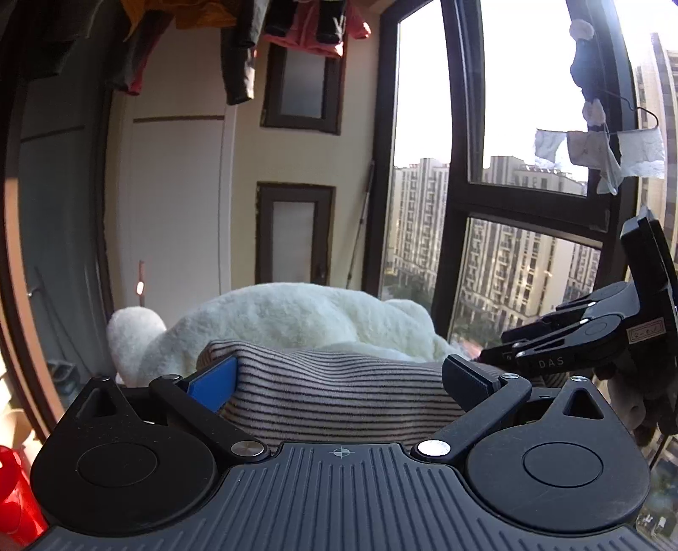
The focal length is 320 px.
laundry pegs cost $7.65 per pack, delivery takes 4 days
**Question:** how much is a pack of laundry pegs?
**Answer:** a pack of laundry pegs costs $7.65.

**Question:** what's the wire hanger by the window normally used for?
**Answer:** hanging up clothes

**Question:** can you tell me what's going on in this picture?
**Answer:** a dark gripper is facing some striped fabric and a big fluffy white thing, with laundry hanging overhead and apartment blocks outside the windows.

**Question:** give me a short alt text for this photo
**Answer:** a robot gripper in front of striped fabric and a fluffy white plush item beside tall windows.

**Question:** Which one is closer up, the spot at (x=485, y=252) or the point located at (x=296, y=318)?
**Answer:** The point located at (x=296, y=318) is closest.

